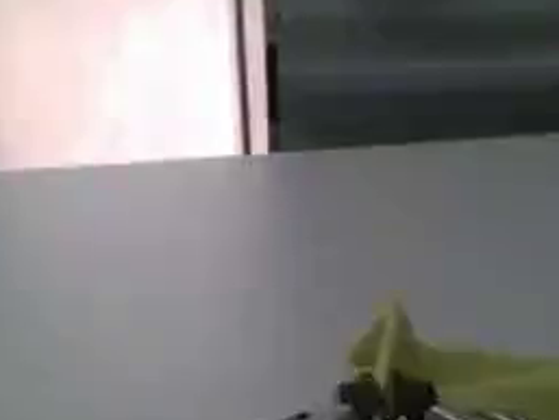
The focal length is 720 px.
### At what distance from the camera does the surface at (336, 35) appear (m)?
1.301 metres

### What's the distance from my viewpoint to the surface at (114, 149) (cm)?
171.9 centimetres

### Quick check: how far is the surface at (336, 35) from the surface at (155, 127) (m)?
0.574 metres

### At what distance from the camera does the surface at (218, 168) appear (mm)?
553 millimetres

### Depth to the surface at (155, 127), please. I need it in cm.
170.5 centimetres

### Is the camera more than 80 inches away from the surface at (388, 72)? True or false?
false

